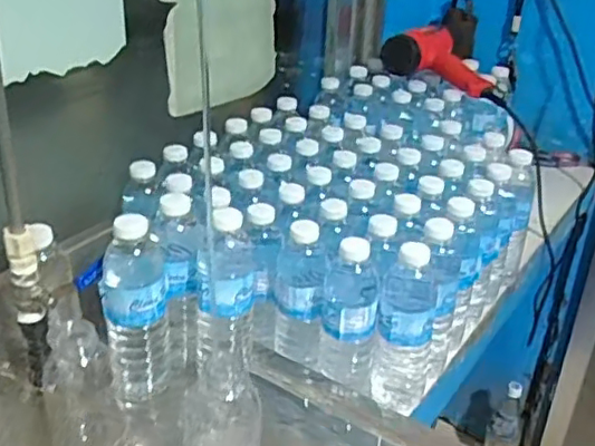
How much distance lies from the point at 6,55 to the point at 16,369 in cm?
34.6

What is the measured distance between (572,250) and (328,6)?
69.9 centimetres

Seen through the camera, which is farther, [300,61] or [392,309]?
[300,61]

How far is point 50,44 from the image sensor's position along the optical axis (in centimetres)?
74.7

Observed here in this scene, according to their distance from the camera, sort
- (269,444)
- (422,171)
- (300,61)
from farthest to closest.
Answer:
(300,61)
(422,171)
(269,444)

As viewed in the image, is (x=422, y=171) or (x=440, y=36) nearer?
(x=422, y=171)

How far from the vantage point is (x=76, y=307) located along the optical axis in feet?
2.415

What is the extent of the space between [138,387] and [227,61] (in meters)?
0.545

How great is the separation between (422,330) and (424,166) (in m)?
0.302

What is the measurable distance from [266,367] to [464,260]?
26.8 cm

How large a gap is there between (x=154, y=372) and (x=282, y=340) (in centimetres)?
15.2

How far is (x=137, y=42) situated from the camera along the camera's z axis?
3.840ft

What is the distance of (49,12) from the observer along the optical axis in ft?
2.408

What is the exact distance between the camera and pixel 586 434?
193.3 cm

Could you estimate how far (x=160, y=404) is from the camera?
72.5 centimetres

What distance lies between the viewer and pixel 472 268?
0.811m

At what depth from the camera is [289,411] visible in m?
0.716

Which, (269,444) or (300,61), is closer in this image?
(269,444)

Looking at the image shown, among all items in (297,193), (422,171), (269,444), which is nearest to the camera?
(269,444)

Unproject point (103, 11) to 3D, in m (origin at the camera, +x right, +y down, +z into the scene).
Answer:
(-0.225, -0.245, 0.779)

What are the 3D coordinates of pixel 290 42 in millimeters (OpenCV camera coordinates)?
(-13, -355, 1322)

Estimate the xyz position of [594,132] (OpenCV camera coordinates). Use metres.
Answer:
(0.605, -0.185, 1.367)

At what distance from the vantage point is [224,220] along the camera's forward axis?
66.5cm
